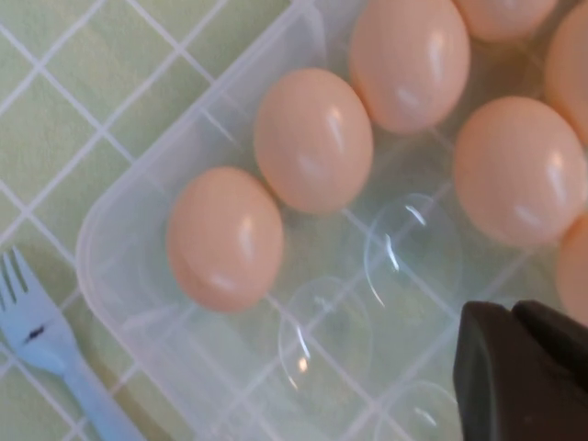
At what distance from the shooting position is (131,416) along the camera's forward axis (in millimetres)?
245

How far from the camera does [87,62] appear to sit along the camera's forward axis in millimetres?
239

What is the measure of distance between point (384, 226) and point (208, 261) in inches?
3.02

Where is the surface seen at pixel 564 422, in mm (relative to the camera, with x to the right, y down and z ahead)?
(32, 24, 68)

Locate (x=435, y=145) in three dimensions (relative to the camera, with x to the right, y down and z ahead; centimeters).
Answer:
(5.5, -3.2, 21.9)

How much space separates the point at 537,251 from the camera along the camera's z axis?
0.215m

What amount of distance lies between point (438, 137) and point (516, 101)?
1.39 inches

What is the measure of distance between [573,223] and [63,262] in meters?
0.198

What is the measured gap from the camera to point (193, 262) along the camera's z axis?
0.194 m

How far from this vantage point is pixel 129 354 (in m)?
0.250

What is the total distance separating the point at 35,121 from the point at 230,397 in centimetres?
14.5

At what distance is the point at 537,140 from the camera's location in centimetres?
18.1

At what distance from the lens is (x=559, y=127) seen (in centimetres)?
18.2

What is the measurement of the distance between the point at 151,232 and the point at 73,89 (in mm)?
69

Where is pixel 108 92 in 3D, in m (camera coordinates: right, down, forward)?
(-0.079, -0.056, 0.237)

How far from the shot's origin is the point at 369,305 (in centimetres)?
23.1

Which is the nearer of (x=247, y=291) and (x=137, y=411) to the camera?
(x=247, y=291)

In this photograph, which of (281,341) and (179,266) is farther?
(281,341)

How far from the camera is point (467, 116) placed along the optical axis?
217 mm

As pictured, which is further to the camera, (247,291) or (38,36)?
(38,36)

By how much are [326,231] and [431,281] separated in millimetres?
47
